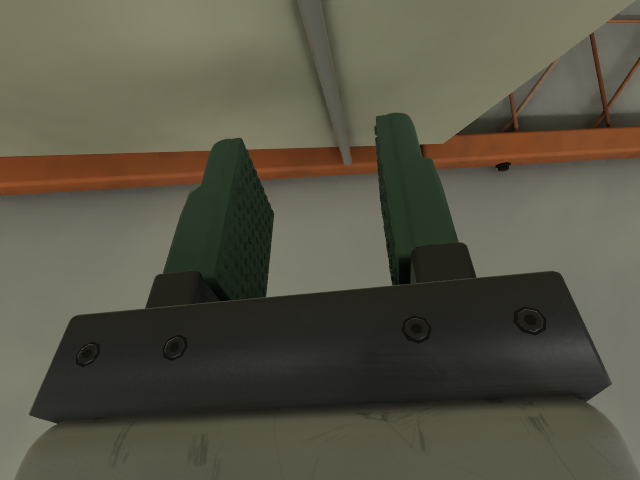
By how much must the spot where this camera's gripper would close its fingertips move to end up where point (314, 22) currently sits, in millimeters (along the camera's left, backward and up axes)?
(1, -10, 57)

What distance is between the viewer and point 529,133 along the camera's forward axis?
0.358m

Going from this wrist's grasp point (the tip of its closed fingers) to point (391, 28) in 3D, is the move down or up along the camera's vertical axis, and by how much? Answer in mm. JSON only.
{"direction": "up", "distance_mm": 66}

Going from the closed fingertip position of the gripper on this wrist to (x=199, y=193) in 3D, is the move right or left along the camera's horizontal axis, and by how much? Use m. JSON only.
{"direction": "left", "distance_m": 0.033}

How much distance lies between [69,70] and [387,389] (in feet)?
0.625

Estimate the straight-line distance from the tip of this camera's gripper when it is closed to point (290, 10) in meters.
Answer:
0.066

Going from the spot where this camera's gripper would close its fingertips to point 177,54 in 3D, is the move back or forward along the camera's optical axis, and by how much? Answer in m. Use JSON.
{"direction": "forward", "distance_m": 0.033}

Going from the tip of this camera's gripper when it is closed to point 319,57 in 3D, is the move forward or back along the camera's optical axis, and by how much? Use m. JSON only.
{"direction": "forward", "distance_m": 0.032}

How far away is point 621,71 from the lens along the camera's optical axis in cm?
41.8

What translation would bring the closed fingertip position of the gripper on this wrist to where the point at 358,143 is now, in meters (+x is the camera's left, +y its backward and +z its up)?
(-0.031, -0.164, 0.052)

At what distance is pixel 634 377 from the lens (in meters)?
0.376

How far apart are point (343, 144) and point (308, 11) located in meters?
0.139

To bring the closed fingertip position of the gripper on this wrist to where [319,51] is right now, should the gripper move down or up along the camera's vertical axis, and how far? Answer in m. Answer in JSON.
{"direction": "up", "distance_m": 0.056}

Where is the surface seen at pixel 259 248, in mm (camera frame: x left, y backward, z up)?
(20, -123, -3)

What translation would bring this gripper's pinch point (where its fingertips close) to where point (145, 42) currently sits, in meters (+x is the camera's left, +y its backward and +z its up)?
(0.071, -0.023, 0.057)

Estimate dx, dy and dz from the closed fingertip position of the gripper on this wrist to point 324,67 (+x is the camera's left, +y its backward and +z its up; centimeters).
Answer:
(-0.3, -4.0, 5.4)

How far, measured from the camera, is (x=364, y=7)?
0.145m

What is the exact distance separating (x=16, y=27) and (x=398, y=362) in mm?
177

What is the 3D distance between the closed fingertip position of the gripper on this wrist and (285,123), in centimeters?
12.7

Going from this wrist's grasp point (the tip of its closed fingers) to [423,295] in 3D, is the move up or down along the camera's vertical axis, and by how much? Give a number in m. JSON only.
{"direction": "down", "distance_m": 0.033}
